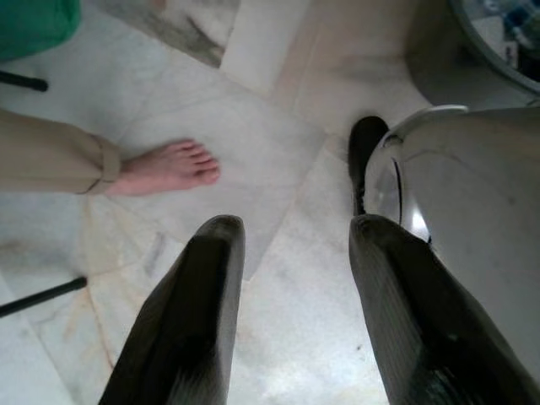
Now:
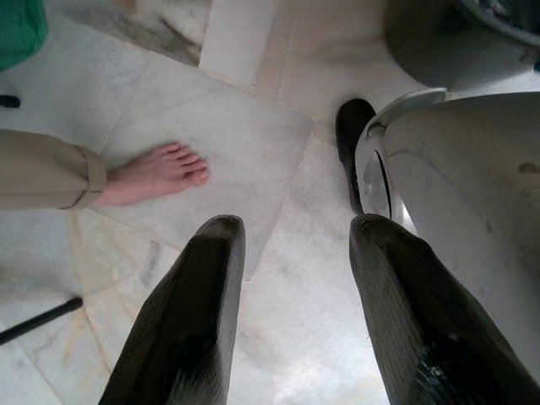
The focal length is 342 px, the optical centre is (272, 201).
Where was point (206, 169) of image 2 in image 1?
[217, 169]
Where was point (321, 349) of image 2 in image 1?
[309, 356]
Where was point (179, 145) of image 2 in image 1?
[193, 143]
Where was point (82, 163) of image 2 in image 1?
[98, 153]
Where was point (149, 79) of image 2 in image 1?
[171, 76]
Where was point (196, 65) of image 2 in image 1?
[217, 67]
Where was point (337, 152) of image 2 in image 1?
[347, 166]
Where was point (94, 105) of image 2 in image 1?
[117, 95]
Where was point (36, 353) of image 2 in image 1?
[40, 325]
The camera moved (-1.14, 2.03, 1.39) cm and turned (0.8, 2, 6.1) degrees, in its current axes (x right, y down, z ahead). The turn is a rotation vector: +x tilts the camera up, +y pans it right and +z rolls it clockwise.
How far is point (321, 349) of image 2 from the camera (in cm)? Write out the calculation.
In image 1: (309, 356)
Lens distortion: small
Corrected for the turn = (309, 356) rotated by (-0.8, -2, -6.1) degrees = (314, 357)
Shift in y = 357 − 349 = 8 px, too small to triangulate
Estimated depth ≈ 62.6 cm
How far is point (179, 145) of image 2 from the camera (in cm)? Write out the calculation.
In image 1: (193, 143)
Lens distortion: small
Corrected for the turn = (193, 143) rotated by (-0.8, -2, -6.1) degrees = (175, 157)
Shift in y = 157 − 145 = 12 px
Pixels from centre = 157 − 201 = -44 px
Depth = (focal length × move down − pixels from centre × move ahead) / shift = (342 × 2.03 − (-44) × 1.39) / 12 = (694.26 − (-61.16)) / 12 = 755.42 / 12 = 63.0 cm
